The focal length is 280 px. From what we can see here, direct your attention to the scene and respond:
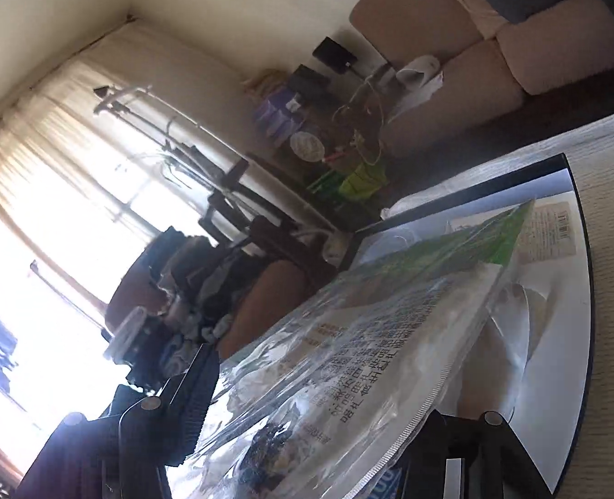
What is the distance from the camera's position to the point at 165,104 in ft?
3.712

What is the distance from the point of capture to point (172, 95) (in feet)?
4.919

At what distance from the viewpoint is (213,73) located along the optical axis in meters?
1.669

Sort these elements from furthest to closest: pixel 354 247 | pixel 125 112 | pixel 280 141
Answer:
pixel 280 141 > pixel 125 112 > pixel 354 247

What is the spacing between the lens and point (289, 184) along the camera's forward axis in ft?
4.238

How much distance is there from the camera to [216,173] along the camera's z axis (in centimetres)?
123.1

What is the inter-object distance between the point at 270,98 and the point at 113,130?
3.226ft

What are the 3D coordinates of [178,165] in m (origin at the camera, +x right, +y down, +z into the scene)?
(-0.630, -0.433, 1.257)

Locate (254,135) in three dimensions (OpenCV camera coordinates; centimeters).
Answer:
(-33.3, -76.0, 172.3)

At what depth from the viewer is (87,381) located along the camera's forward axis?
3.545 ft

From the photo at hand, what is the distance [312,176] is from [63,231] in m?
1.577

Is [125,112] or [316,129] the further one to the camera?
[316,129]

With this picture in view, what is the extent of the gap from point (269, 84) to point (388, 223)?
1.729 m

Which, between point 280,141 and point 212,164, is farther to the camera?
point 280,141

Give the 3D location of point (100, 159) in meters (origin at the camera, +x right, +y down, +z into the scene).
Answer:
(-1.173, -0.562, 1.250)

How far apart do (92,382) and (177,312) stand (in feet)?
2.824

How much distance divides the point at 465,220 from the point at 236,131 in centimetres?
172.3

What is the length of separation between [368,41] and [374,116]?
0.603 meters

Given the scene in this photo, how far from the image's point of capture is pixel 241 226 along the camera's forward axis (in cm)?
119.5

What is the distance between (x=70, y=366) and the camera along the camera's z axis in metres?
1.054

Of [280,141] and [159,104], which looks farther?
[280,141]

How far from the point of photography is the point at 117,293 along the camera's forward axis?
3.642 ft

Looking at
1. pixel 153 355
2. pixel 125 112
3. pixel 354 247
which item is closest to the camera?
pixel 354 247
